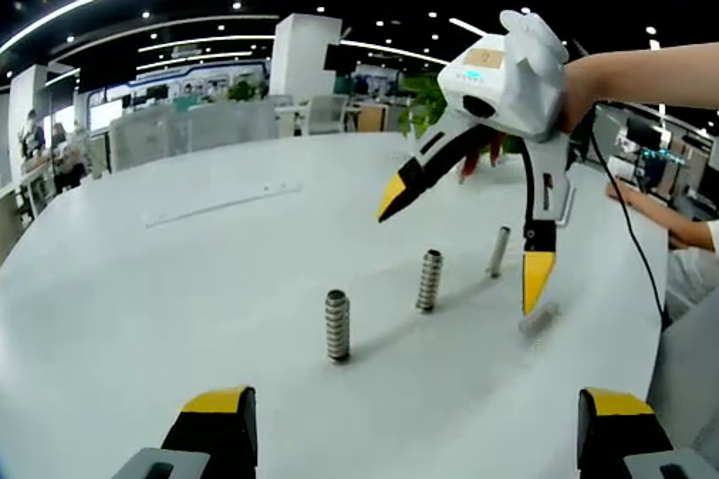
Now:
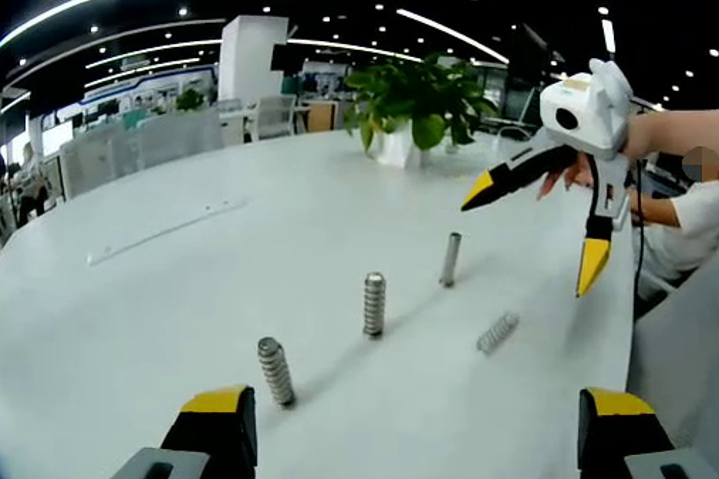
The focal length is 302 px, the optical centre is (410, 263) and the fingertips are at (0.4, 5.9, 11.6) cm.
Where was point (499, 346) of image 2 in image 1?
[539, 332]
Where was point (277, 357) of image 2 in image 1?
[343, 308]
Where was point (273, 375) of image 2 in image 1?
[336, 327]
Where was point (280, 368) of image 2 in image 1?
[344, 320]
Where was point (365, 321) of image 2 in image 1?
[419, 295]
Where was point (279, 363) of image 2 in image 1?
[344, 314]
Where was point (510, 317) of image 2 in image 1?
[550, 308]
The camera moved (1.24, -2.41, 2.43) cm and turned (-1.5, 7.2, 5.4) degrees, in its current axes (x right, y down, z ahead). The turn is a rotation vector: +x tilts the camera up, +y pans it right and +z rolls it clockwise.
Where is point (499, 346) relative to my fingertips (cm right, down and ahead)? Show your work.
Match in image 1: (539, 332)
Lens distortion: small
Corrected for the turn = (539, 332) rotated by (1.5, -7.2, -5.4) degrees = (501, 311)
Shift in y = 311 - 346 = -35 px
Pixels from centre = 311 - 263 = 48 px
Depth = (focal length * move down - pixels from centre * move ahead) / shift = (302 * (-2.41) - 48 * 2.43) / (-35) = (-727.82 - 116.64) / (-35) = -844.46 / (-35) = 24.1 cm
Right of the camera ~ 7.6 cm
Down from the camera ~ 7.1 cm
Offset = (right, down, depth) - fingertips = (7.6, 7.1, 24.1) - (0.4, 5.9, 11.6) = (7.2, 1.2, 12.5) cm
If I closed now, would that point be between the fingertips? no
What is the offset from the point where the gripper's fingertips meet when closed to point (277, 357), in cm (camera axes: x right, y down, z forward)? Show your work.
Match in image 1: (343, 308)
Lens distortion: too large to triangulate
Depth by eye ~ 14.8 cm
Right of the camera ~ -7.3 cm
Down from the camera ~ 5.1 cm
Offset = (right, down, depth) - fingertips = (-7.3, 5.1, 14.8) - (0.4, 5.9, 11.6) = (-7.7, -0.8, 3.2) cm
If I closed now, would that point be between the fingertips? no
